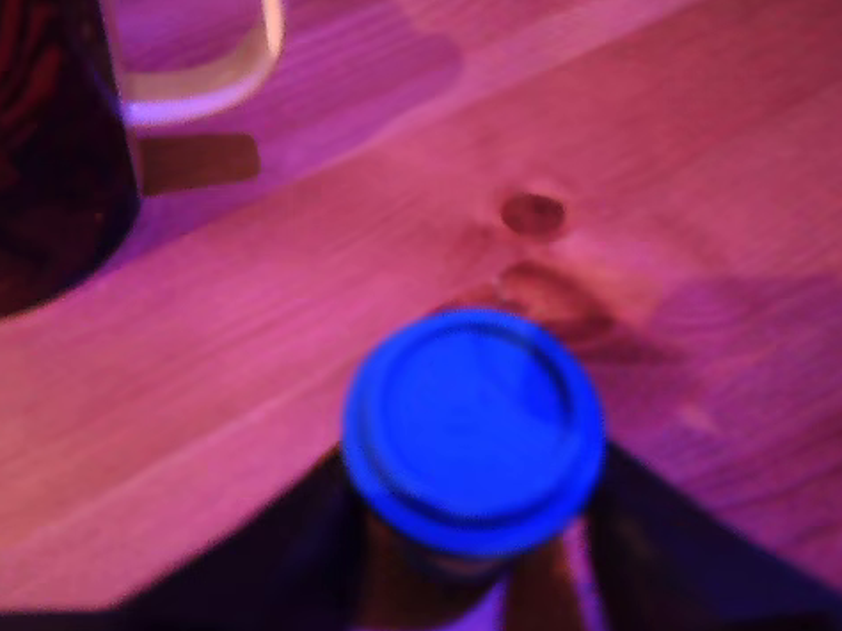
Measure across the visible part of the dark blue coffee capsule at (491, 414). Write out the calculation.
Actual span ~ 3.1 cm
Opposite edges: (387, 520), (560, 346)
Span in pixels = sqrt((560 - 387)**2 + (520 - 346)**2) = 245 px
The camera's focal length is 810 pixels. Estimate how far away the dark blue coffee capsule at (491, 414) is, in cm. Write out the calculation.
Distance from the camera = focal length * actual span / span in pixels = 810 * 3.1 / 245 = 10.2 cm
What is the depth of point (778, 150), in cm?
20.2
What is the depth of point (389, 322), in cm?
16.4
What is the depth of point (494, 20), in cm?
22.4
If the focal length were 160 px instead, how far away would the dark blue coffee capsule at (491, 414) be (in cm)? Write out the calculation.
Distance from the camera = focal length * actual span / span in pixels = 160 * 3.1 / 245 = 2.0 cm
